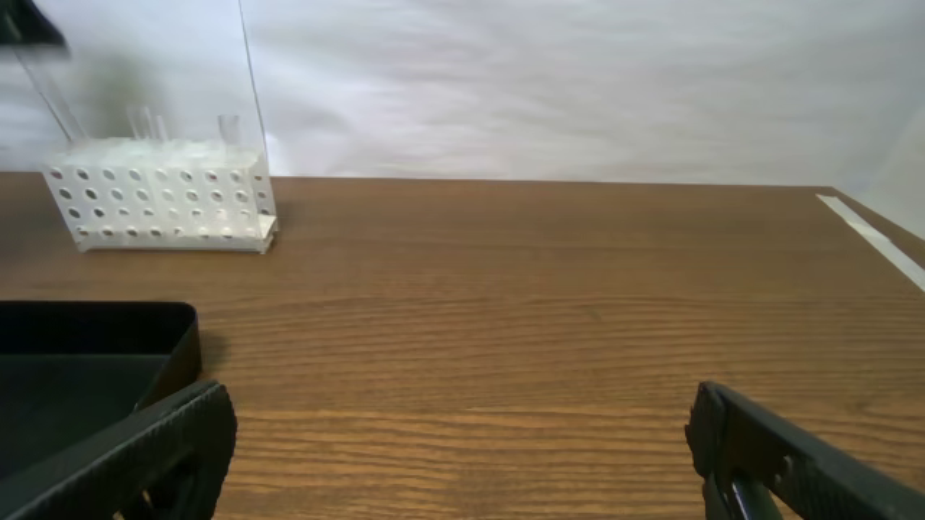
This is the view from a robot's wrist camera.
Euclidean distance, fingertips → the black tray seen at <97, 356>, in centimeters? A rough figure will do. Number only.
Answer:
35
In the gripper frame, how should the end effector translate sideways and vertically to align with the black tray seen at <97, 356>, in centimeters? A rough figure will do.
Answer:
left by 26, down by 14
